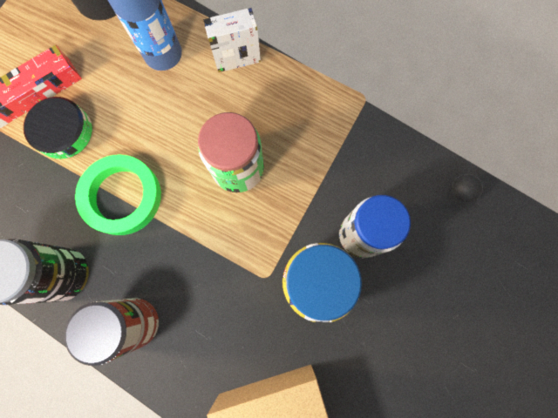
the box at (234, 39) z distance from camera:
54.2cm
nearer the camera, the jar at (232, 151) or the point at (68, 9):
the jar at (232, 151)
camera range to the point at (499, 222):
56.3cm
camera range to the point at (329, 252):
41.6cm
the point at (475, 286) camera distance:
54.7cm
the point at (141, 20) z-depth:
49.8cm
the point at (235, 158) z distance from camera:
46.2cm
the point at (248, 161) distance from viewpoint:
46.9cm
